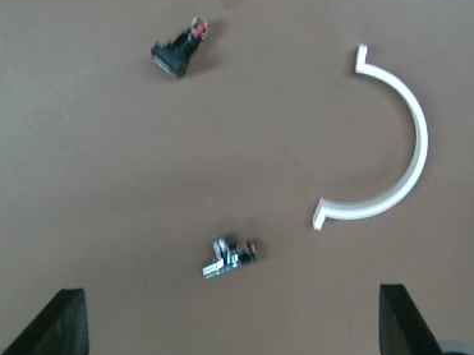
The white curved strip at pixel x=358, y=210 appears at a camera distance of 52.0 centimetres.
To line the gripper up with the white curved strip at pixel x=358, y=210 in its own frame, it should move 10.5 centimetres right and 7.4 centimetres down.
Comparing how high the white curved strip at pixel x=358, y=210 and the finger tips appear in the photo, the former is higher.
